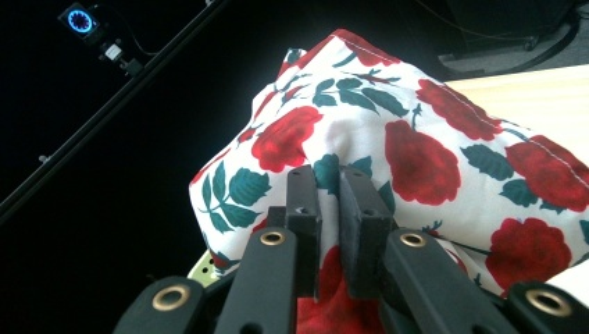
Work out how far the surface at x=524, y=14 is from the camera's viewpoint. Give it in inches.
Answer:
About 52.2 in.
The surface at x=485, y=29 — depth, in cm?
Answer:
About 139.6 cm.
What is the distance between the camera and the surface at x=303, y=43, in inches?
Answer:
About 46.8 in.
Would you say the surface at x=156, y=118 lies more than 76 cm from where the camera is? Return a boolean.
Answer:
True
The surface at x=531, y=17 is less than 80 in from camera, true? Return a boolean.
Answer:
True
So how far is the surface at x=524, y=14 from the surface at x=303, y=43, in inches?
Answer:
About 39.7 in.
